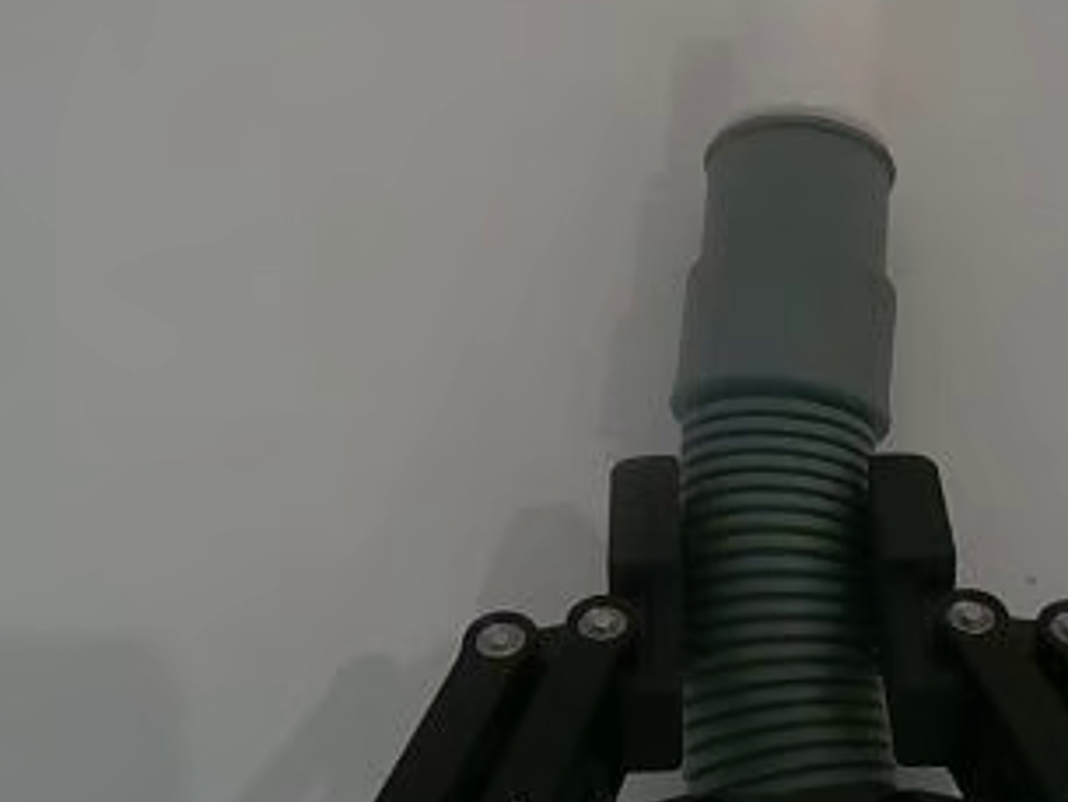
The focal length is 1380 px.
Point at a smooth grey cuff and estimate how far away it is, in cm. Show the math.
Pixel: (793, 253)
Edge pixels: (695, 262), (886, 278)
Size in the image = √((886 − 695)² + (278 − 262)²) = 192 px
Actual size ≈ 2.4 cm
Depth = focal length × actual size ÷ size in the image = 1380 × 2.4 ÷ 192 = 17.2 cm
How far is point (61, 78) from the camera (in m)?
0.225
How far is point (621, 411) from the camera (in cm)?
19.4
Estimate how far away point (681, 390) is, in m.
0.164
